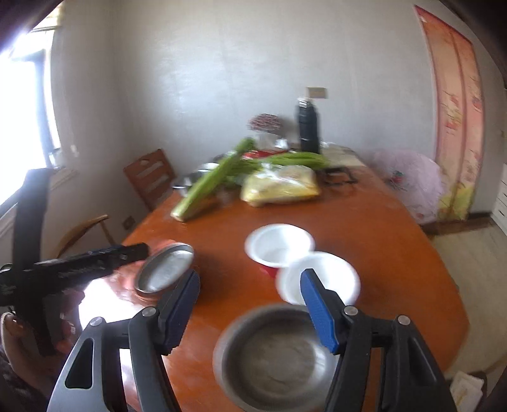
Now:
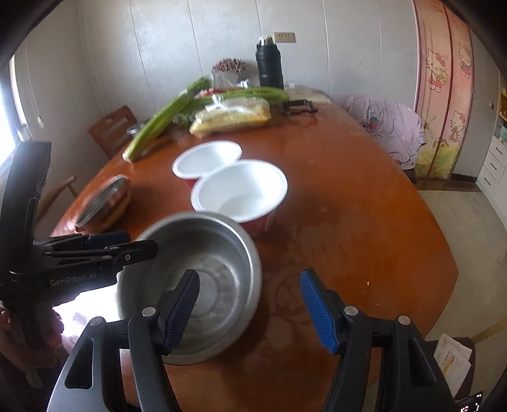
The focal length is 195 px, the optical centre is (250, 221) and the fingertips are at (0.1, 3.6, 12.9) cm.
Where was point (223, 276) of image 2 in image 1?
[306, 349]
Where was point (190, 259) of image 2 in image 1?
[279, 339]
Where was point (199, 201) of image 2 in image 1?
[288, 293]
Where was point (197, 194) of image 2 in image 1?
[284, 287]
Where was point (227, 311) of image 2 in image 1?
[308, 375]
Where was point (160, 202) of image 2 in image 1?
[225, 275]
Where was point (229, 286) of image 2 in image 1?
[312, 358]
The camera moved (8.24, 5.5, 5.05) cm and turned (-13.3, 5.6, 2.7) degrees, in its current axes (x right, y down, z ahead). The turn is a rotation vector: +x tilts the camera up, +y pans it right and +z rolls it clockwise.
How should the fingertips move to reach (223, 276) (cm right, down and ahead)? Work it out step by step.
In image 1: (306, 349)
Lens distortion: too large to triangulate
Depth by eye ≈ 18.9 cm
Right of the camera ≈ -2.7 cm
Down from the camera ≈ 5.5 cm
From the fingertips = (right, down, depth) - fingertips = (-2.7, 5.5, 18.9) - (0.1, 3.6, 12.9) = (-2.8, 1.9, 6.0) cm
Between the fingers? no
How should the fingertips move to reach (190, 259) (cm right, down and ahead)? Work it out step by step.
In image 1: (279, 339)
Lens distortion: too large to triangulate
Depth by eye ≈ 19.9 cm
Right of the camera ≈ -6.4 cm
Down from the camera ≈ 4.1 cm
From the fingertips = (right, down, depth) - fingertips = (-6.4, 4.1, 19.9) - (0.1, 3.6, 12.9) = (-6.5, 0.5, 7.0) cm
Between the fingers? no
